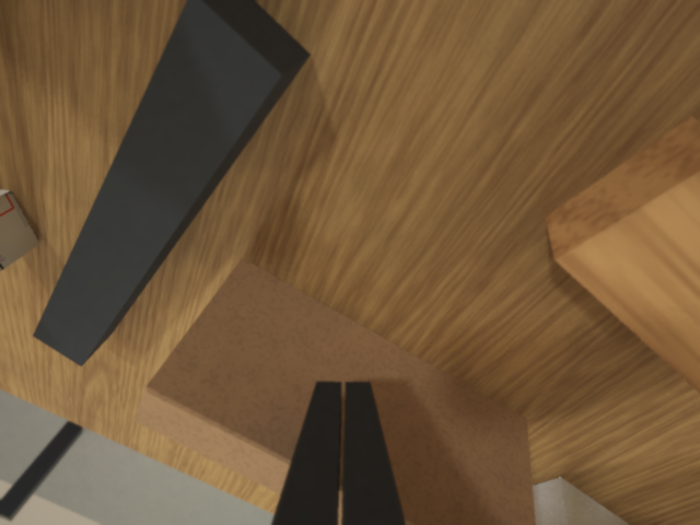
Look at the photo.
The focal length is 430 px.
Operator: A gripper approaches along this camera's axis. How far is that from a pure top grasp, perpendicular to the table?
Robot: 39°
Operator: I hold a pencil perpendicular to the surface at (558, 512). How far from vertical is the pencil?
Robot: 90°
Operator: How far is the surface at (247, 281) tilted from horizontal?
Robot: 90°
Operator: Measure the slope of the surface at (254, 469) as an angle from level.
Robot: 0°
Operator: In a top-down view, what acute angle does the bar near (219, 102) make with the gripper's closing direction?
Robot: 50°
